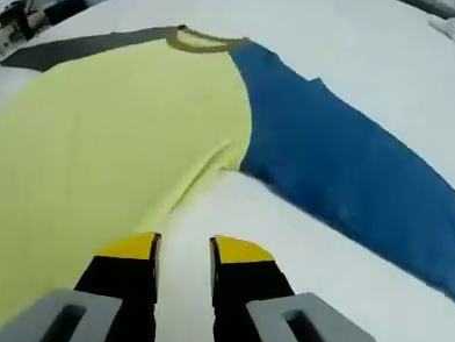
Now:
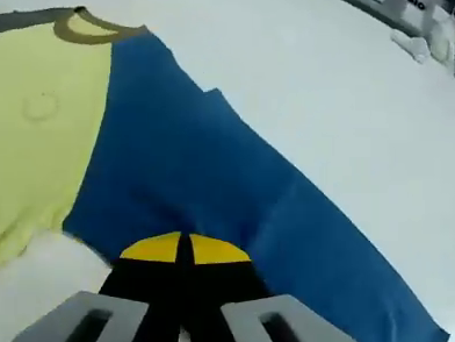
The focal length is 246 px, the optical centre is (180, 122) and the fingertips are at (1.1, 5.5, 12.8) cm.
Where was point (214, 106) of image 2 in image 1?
[319, 89]
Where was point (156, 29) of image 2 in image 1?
[254, 39]
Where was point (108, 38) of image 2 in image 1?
[222, 48]
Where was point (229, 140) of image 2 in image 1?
[339, 112]
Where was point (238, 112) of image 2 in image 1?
[334, 92]
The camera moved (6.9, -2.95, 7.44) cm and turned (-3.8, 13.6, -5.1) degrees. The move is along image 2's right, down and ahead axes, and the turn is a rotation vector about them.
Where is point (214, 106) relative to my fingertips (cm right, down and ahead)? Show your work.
Match in image 1: (319, 89)
Lens distortion: too large to triangulate
Estimated depth ≈ 18.8 cm
Right of the camera = (x - centre x) · depth / focal length = (214 - 180) · 18.8 / 246 = 2.6 cm
Down from the camera = (y - centre y) · depth / focal length = (106 - 122) · 18.8 / 246 = -1.2 cm
Offset = (right, down, depth) - fingertips = (2.6, -1.2, 18.8) - (1.1, 5.5, 12.8) = (1.5, -6.7, 6.0) cm
Between the fingers? no
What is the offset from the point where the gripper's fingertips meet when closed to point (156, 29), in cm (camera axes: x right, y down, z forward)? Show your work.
Match in image 1: (254, 39)
Lens distortion: too large to triangulate
Estimated depth ≈ 27.6 cm
Right of the camera ≈ -2.8 cm
Down from the camera ≈ -11.0 cm
Offset = (right, down, depth) - fingertips = (-2.8, -11.0, 27.6) - (1.1, 5.5, 12.8) = (-3.9, -16.5, 14.8) cm
Between the fingers? no
